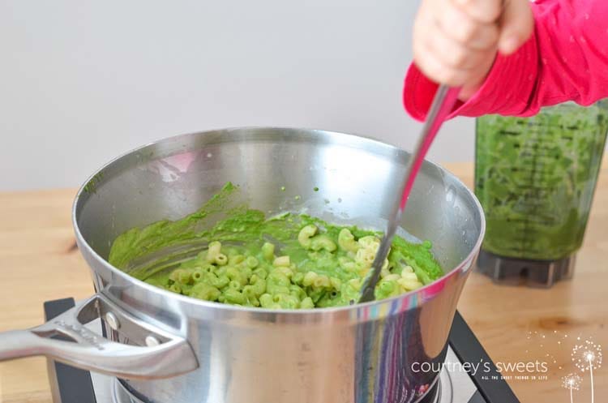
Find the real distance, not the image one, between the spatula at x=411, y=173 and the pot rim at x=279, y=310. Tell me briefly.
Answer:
About 12.3 cm apart.
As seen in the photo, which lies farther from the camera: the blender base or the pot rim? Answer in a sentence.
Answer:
My answer is the blender base.
